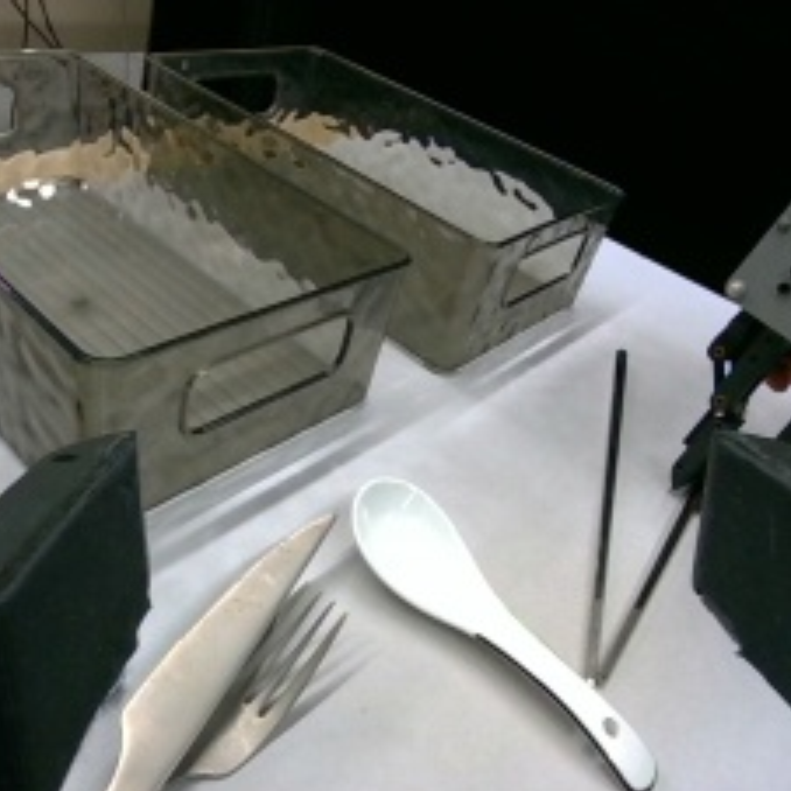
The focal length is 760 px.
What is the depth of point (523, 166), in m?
0.481
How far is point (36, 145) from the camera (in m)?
0.441
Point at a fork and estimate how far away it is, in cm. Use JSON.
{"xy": [278, 673], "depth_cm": 24.1}
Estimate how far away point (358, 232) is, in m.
0.332
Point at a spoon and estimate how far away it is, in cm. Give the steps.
Location: (481, 593)
Opposite edges: (358, 491), (653, 786)
Size in the image = √((653 − 358)² + (786 − 491)²) = 417 px
Real size ≈ 13.5 cm
Distance = focal length × real size / size in the image = 760 × 13.5 / 417 = 24.6 cm
